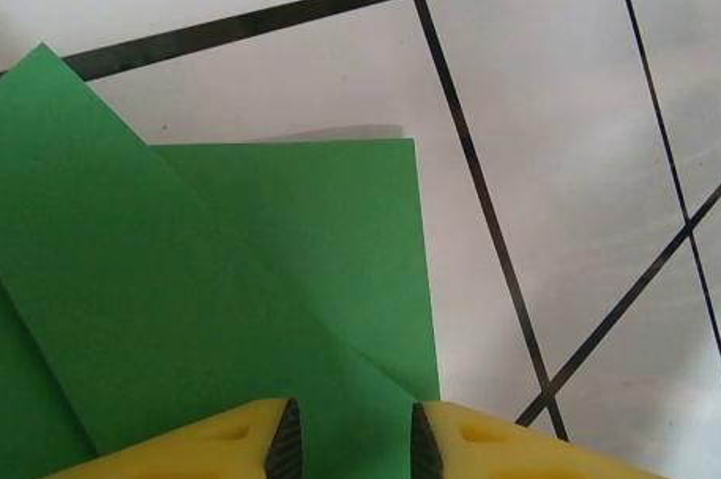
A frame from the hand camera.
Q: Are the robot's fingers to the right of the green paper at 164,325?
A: Yep.
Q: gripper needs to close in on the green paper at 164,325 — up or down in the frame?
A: Up.
